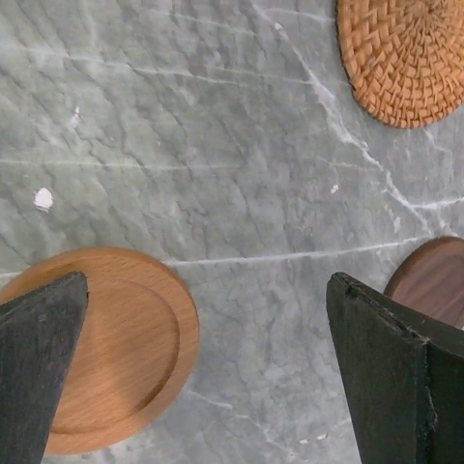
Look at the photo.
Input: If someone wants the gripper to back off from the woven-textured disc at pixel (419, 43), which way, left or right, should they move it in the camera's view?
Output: left
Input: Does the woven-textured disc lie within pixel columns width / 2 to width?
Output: yes
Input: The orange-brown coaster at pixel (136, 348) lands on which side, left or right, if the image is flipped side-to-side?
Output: right
